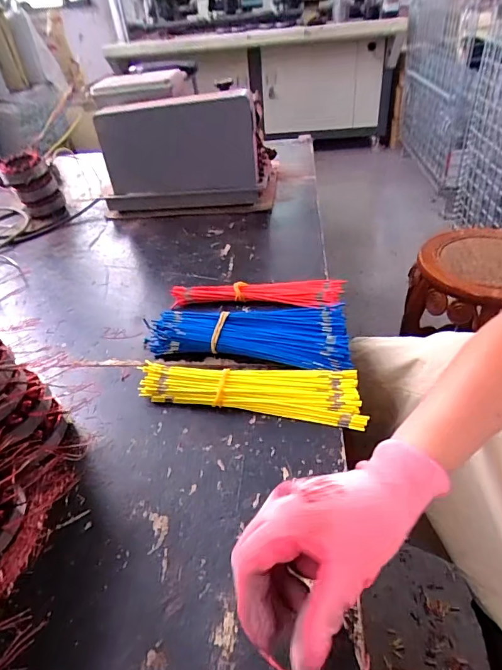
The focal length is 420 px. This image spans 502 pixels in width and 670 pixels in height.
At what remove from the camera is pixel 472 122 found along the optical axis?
4.680 ft

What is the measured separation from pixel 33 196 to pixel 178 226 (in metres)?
0.344

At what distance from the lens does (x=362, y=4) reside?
224.6 centimetres

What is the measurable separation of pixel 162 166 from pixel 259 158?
0.894 ft

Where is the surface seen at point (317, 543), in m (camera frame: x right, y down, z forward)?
(0.039, 0.121, 0.246)

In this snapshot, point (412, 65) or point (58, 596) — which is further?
point (412, 65)

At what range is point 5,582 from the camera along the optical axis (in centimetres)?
34.5

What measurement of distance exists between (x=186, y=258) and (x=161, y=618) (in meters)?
0.537

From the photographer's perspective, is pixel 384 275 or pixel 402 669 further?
pixel 384 275

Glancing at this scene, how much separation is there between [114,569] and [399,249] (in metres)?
1.648

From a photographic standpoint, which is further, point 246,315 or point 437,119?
point 437,119

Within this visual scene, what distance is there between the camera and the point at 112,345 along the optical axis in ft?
1.834

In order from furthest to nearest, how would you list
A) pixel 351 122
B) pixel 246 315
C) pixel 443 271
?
pixel 351 122 → pixel 443 271 → pixel 246 315

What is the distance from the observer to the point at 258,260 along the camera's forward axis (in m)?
0.702

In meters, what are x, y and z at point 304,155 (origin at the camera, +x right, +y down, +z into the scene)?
(0.144, -0.478, 1.130)

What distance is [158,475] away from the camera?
0.408 meters

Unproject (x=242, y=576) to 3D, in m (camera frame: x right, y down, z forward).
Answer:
(-0.005, 0.140, 0.245)

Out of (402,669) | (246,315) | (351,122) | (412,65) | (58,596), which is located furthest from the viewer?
(351,122)

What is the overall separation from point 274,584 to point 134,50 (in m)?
2.773

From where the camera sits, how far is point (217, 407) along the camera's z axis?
1.506 ft

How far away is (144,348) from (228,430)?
0.178 meters

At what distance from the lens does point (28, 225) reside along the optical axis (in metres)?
0.882

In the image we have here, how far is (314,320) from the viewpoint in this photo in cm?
52.4
